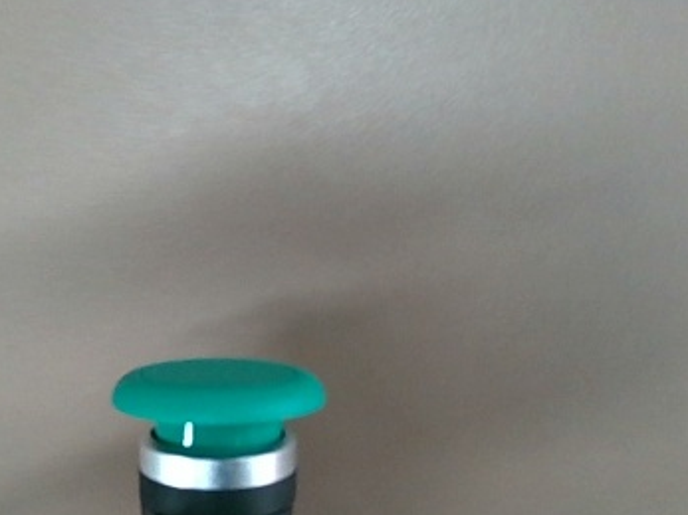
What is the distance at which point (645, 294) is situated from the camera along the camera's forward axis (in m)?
0.240

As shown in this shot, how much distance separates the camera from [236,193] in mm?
230

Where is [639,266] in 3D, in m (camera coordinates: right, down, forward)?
(0.088, 0.003, 0.239)

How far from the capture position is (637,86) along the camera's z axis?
0.231 meters

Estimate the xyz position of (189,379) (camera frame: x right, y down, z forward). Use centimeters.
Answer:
(-2.9, 2.2, 13.8)

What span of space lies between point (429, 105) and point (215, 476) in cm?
13.9

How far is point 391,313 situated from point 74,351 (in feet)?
0.328

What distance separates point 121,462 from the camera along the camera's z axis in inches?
9.46

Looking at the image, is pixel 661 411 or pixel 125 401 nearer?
pixel 125 401

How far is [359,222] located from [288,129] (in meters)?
0.034

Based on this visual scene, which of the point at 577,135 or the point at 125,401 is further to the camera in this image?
the point at 577,135

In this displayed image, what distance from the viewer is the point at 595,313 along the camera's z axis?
240mm

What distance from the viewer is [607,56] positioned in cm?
23.0

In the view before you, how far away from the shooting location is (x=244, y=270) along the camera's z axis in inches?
9.18

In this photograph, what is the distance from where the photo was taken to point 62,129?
0.225 m

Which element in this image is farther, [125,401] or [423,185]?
[423,185]

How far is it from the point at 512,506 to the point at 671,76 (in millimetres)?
137

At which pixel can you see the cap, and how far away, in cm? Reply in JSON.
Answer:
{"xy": [217, 391], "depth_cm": 13.0}
